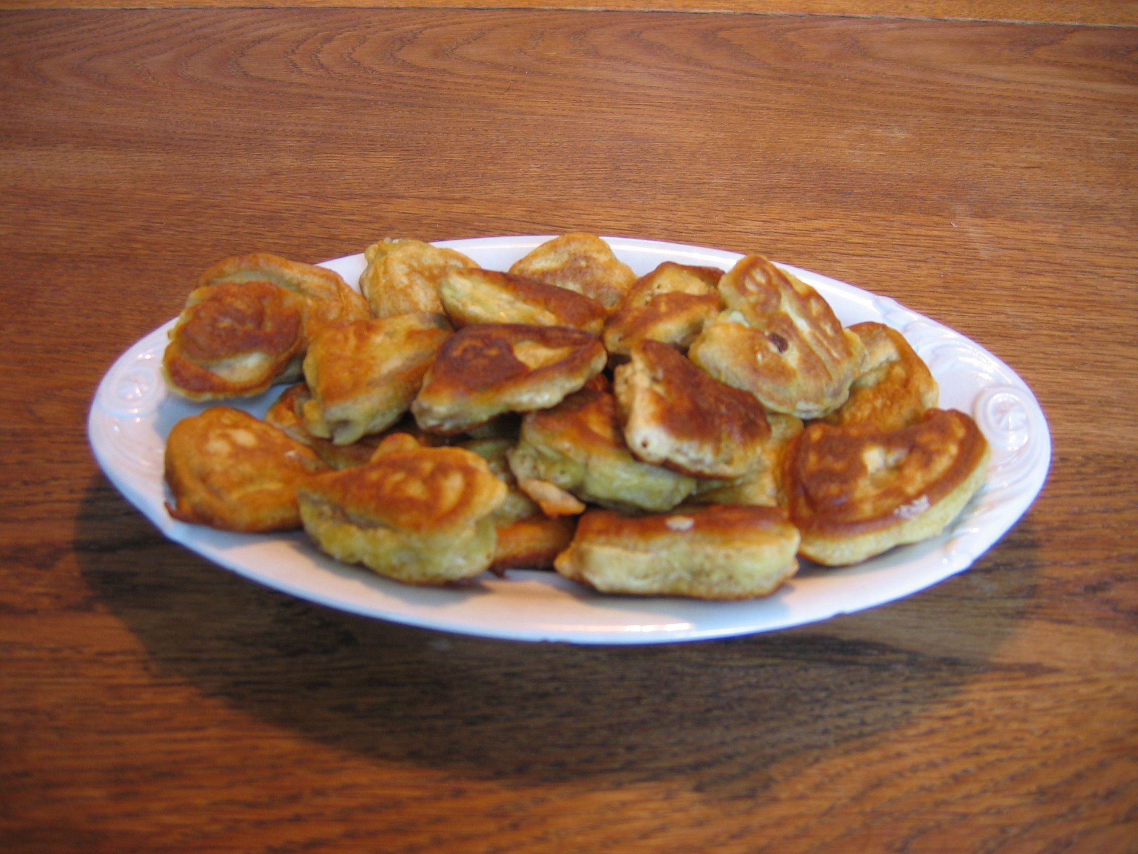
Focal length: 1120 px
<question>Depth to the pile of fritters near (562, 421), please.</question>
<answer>41.2 centimeters</answer>
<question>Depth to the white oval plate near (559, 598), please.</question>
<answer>38.9 centimeters</answer>
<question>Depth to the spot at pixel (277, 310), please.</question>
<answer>48.2 centimeters</answer>
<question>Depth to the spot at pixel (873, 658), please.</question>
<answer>41.8 centimeters</answer>
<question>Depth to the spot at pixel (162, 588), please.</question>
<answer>43.2 centimeters</answer>
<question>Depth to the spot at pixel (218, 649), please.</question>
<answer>41.2 centimeters</answer>
